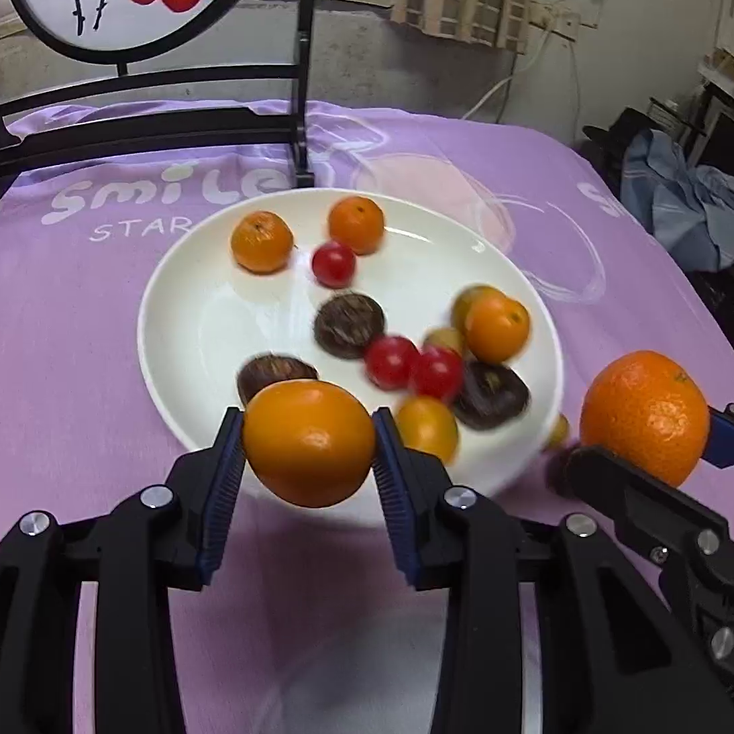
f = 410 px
Q1. Seen from the camera, does the smooth orange fruit at (309, 443) have to move closer or farther to get over to the yellow-orange fruit at (427, 427)?
[1] farther
[2] closer
A1. [1]

Q2. Select right or left: where is the smooth orange fruit at (309, 443) relative to the yellow-orange fruit at (427, 427) in the photo?
[1] left
[2] right
A2. [1]

Q3. If the gripper picked up the smooth orange fruit at (309, 443), would it bring it closer to the camera or farther from the camera to place it at the red cherry tomato at (333, 265)?
[1] farther
[2] closer
A3. [1]

Q4. To bring the white plate at (192, 333) to the smooth orange fruit at (309, 443), should the robot move it toward the left or the right side of the image?
[1] right
[2] left
A4. [1]

Q5. If the smooth orange fruit at (309, 443) were pushed to the white plate at (192, 333), would it move closer to the viewer or farther from the viewer?
[1] closer
[2] farther
A5. [2]

Q6. Looking at this image, is the red cherry tomato at (333, 265) placed to the right or the left of the white plate at (192, 333)?
[1] right
[2] left
A6. [1]

